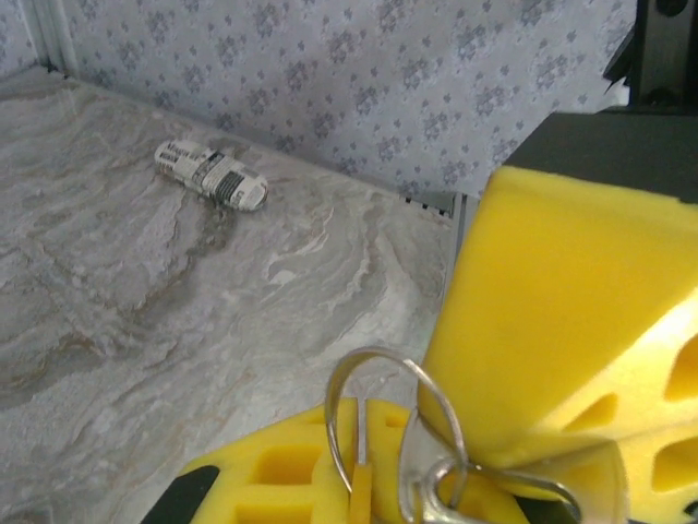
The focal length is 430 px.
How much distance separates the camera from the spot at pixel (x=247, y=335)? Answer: 0.46 m
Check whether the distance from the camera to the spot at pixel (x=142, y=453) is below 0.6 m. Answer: yes
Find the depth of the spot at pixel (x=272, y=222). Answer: 0.58 m
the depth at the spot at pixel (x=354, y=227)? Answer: 0.62 m
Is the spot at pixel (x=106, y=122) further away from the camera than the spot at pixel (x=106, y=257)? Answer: yes
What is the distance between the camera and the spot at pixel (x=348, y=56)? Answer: 0.63 m
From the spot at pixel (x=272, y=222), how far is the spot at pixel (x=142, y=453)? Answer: 0.32 m
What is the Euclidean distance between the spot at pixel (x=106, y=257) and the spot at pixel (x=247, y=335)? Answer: 0.19 m
